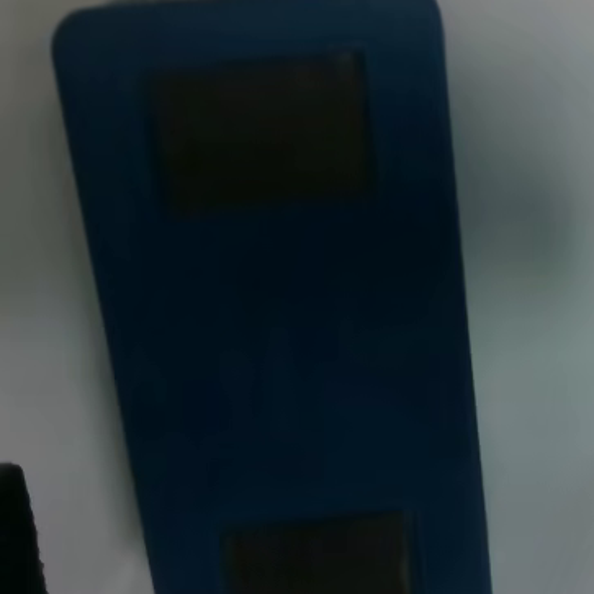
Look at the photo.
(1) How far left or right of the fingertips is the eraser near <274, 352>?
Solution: 28 mm left.
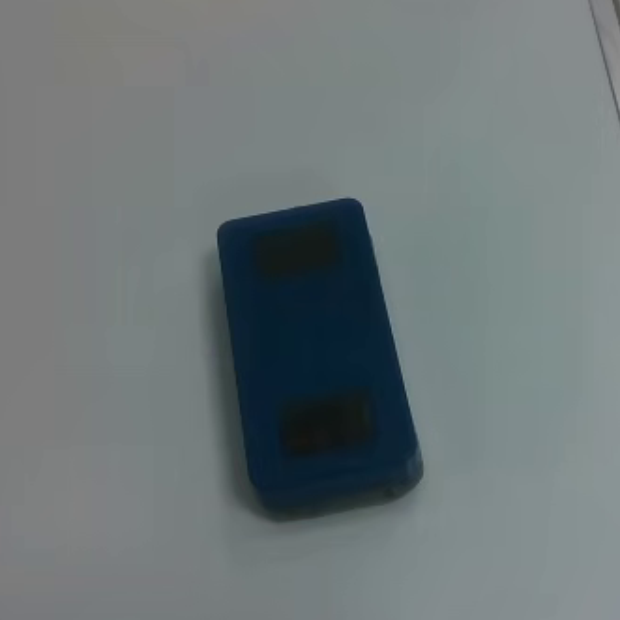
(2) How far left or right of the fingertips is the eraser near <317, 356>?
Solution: 35 mm left.
